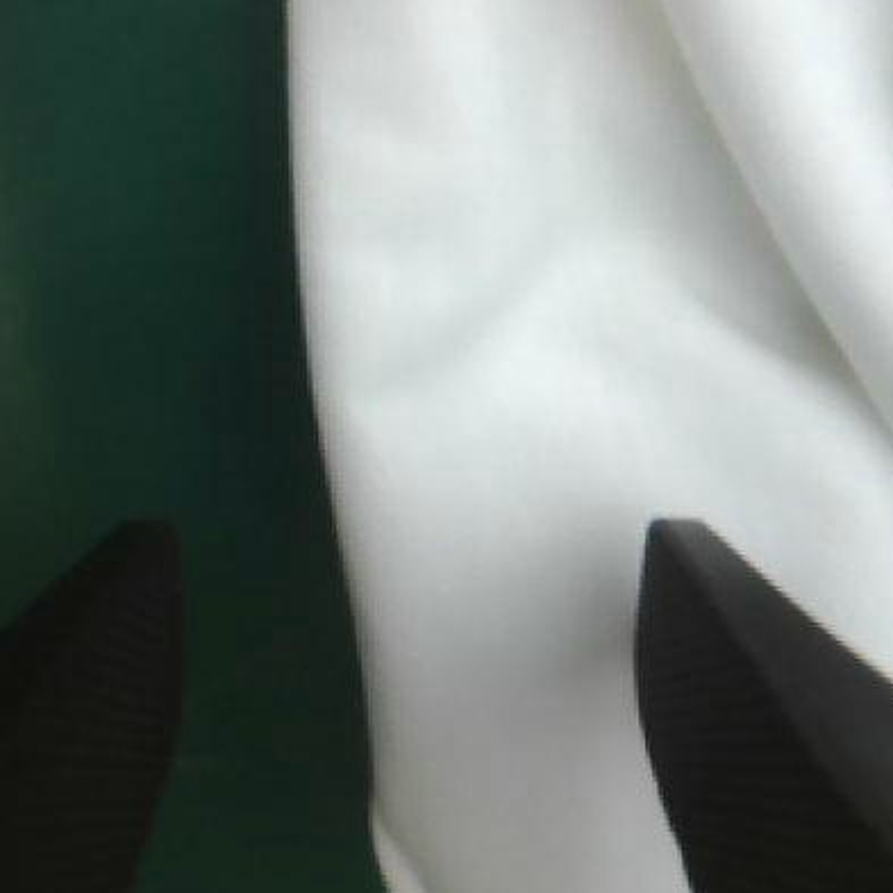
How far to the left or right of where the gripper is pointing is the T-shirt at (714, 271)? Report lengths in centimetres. 3.8 cm to the right
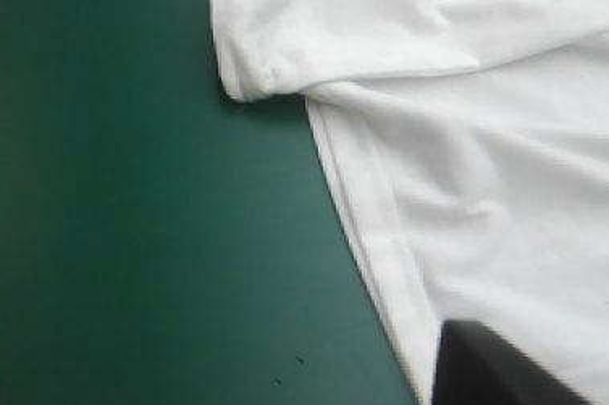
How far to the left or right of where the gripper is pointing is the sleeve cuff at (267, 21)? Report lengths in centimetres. 3.1 cm to the right
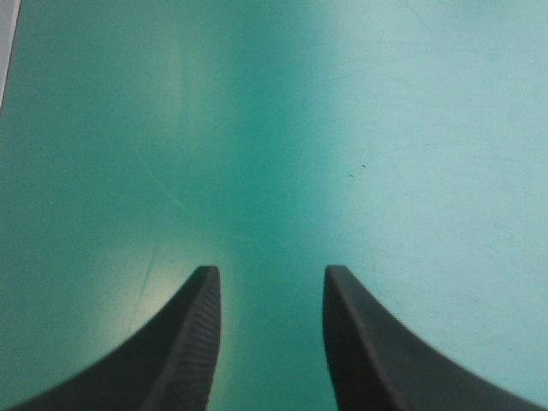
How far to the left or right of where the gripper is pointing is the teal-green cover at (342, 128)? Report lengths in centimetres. 6.5 cm to the right
